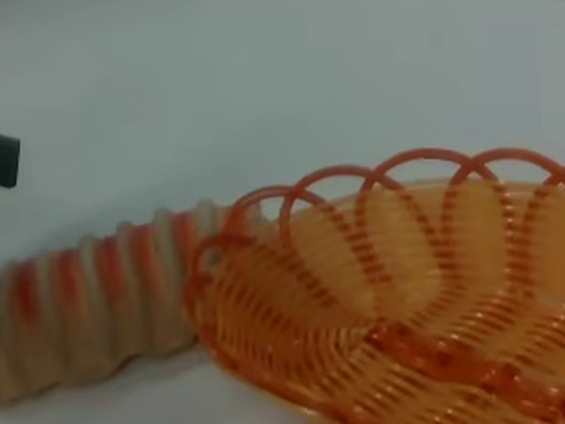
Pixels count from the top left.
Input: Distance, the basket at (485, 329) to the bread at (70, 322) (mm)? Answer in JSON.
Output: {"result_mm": 151}
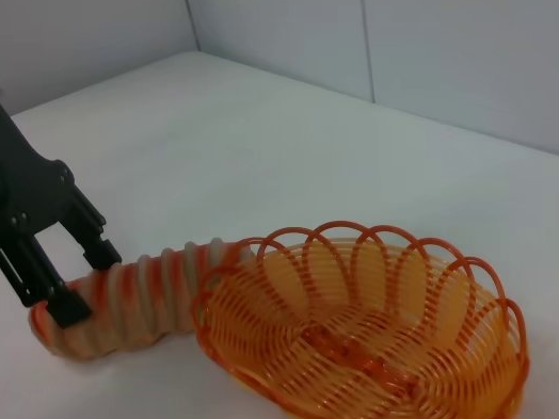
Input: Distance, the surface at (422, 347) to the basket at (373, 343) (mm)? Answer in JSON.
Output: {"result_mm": 27}
